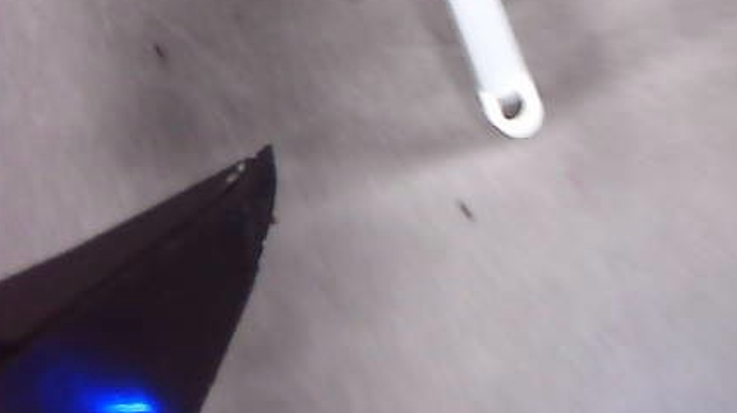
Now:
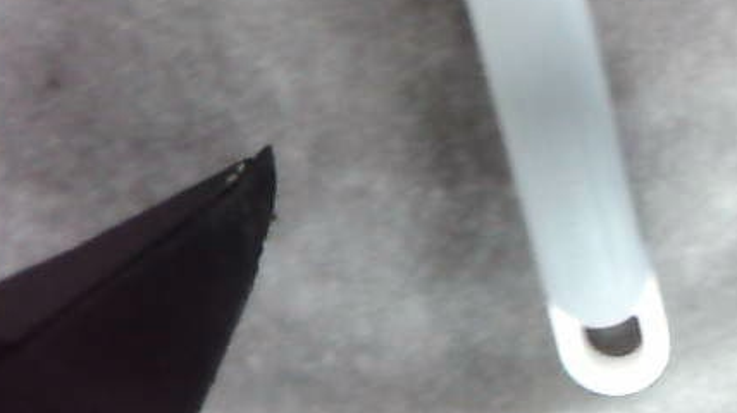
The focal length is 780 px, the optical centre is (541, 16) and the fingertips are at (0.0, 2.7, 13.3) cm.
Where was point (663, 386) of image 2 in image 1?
[540, 132]
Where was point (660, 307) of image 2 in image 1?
[533, 88]
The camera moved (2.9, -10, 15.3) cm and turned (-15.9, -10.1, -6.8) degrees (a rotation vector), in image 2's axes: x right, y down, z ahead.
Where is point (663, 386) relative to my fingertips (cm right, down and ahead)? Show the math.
In image 1: (540, 132)
Lens distortion: small
With the camera's turn undone = (540, 132) rotated by (15.9, 10.1, 6.8) degrees = (678, -78)
Parallax in y = -78 - 386 = -464 px
Pixels from centre = -78 - 16 = -94 px
Depth = (focal length · move down - pixels from centre · move ahead) / parallax = (780 · (-10) - (-94) · 15.3) / (-464) = (-7800 - (-1438.2)) / (-464) = -6361.8 / (-464) = 13.7 cm
Right of the camera = (x - centre x) · depth / focal length = (663 - 541) · 13.7 / 780 = 2.1 cm
Down from the camera = (y - centre y) · depth / focal length = (386 - 16) · 13.7 / 780 = 6.5 cm
From the fingertips = (right, down, depth) - fingertips = (2.1, 6.5, 13.7) - (0.0, 2.7, 13.3) = (2.1, 3.8, 0.4) cm
Would the fingertips close on that exact spot? no
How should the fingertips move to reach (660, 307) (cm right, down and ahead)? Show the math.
In image 1: (533, 88)
Lens distortion: small
With the camera's turn undone = (533, 88) rotated by (15.9, 10.1, 6.8) degrees = (678, -124)
Parallax in y = -124 - 307 = -431 px
Pixels from centre = -124 - 16 = -140 px
Depth = (focal length · move down - pixels from centre · move ahead) / parallax = (780 · (-10) - (-140) · 15.3) / (-431) = (-7800 - (-2142)) / (-431) = -5658 / (-431) = 13.1 cm
Right of the camera = (x - centre x) · depth / focal length = (660 - 541) · 13.1 / 780 = 2.0 cm
Down from the camera = (y - centre y) · depth / focal length = (307 - 16) · 13.1 / 780 = 4.9 cm
From the fingertips = (right, down, depth) - fingertips = (2.0, 4.9, 13.1) - (0.0, 2.7, 13.3) = (2.0, 2.2, -0.2) cm
Would the fingertips close on that exact spot? no
